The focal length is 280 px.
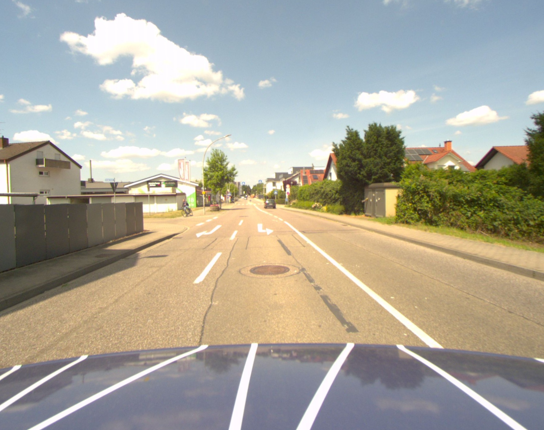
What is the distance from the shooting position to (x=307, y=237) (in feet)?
39.8

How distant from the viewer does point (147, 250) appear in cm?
990

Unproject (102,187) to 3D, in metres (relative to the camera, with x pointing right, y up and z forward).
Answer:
(-39.40, 6.26, 62.96)

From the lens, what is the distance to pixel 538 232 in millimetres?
13030

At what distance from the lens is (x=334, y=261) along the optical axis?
7.61 m

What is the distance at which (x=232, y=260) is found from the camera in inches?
310

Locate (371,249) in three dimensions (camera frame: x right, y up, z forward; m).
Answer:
(3.11, -1.06, 9.25)

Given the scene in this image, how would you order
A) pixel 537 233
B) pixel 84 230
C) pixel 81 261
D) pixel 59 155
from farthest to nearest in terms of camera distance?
pixel 59 155
pixel 537 233
pixel 84 230
pixel 81 261

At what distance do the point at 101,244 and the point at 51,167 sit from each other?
127ft

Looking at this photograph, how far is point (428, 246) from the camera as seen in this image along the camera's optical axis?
29.6 ft

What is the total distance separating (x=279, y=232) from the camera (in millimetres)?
13934

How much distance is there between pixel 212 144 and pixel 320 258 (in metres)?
22.5

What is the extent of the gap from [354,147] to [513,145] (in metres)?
34.2

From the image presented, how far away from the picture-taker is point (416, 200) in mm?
13630

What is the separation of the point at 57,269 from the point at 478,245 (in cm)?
1153

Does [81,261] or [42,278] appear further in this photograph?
[81,261]

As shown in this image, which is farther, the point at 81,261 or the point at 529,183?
the point at 529,183

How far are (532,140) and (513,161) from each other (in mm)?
28746

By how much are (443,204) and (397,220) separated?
2.05 meters

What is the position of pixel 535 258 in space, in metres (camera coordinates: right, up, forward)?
(6.13, -1.00, 7.10)

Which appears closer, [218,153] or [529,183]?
[529,183]

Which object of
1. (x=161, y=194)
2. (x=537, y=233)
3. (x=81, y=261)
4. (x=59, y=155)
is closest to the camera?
(x=81, y=261)

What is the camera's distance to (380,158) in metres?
18.7
